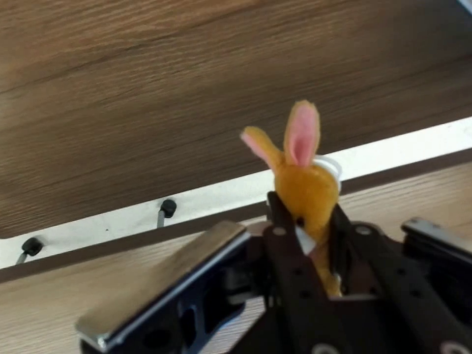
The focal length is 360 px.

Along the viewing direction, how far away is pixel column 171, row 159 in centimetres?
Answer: 37.2 centimetres
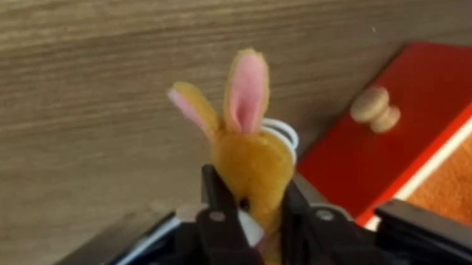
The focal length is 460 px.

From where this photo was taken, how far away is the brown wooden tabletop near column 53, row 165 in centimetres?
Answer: 30.3 centimetres
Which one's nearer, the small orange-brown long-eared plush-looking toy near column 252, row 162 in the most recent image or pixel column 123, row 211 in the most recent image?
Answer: the small orange-brown long-eared plush-looking toy near column 252, row 162 in the most recent image
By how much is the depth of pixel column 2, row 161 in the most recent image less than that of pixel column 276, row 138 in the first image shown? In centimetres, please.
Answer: 7.4 centimetres
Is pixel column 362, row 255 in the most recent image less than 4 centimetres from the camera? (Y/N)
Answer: N
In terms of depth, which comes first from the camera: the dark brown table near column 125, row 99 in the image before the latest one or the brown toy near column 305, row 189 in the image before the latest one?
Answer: the brown toy
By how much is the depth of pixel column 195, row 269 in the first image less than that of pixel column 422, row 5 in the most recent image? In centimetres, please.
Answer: 22.7 centimetres
